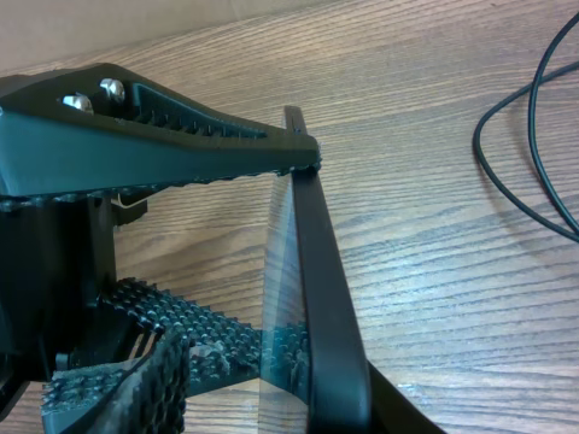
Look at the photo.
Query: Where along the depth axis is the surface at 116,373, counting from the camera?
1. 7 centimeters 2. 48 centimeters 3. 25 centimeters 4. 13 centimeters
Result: 4. 13 centimeters
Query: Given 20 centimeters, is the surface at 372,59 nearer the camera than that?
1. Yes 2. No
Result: 2. No
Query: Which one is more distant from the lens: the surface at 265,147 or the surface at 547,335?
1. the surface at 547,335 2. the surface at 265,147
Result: 1. the surface at 547,335
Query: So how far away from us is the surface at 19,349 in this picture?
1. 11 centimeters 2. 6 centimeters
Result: 1. 11 centimeters
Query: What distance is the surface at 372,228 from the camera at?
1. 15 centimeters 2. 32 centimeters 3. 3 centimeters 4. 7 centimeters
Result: 2. 32 centimeters
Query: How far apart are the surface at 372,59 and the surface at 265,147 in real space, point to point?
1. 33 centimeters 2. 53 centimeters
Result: 1. 33 centimeters
